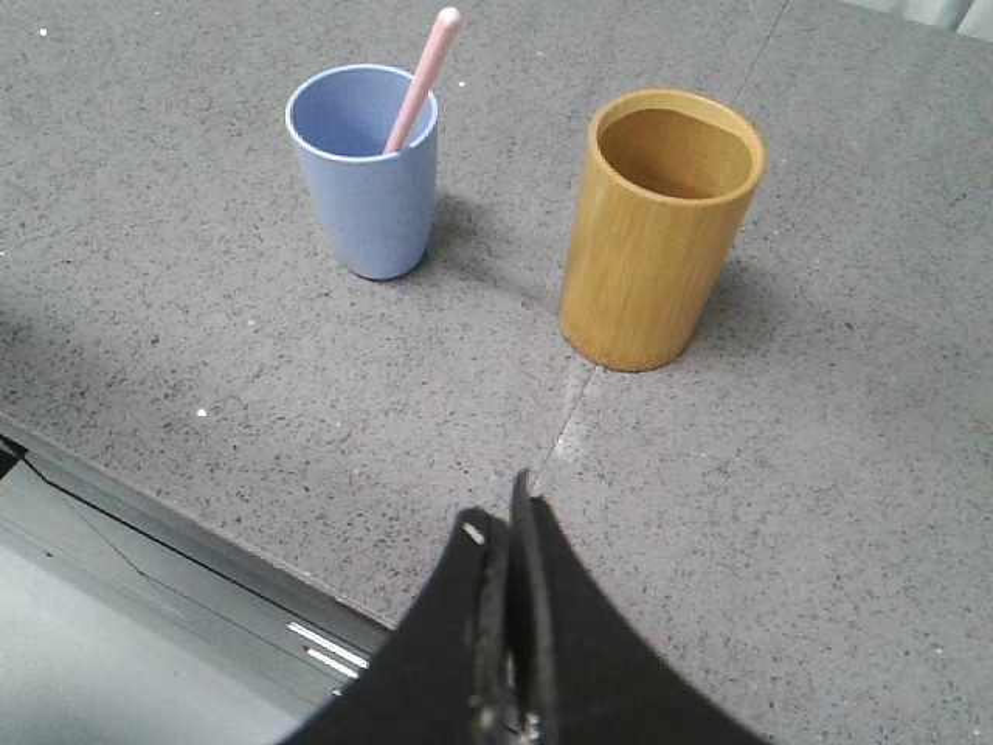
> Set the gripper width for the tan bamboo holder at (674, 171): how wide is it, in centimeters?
approximately 7.7 cm
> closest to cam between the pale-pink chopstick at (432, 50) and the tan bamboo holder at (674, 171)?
the pale-pink chopstick
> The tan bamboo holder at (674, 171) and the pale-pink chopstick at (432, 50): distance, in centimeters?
approximately 15.9 cm
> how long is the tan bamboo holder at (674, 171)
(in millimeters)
approximately 146 mm
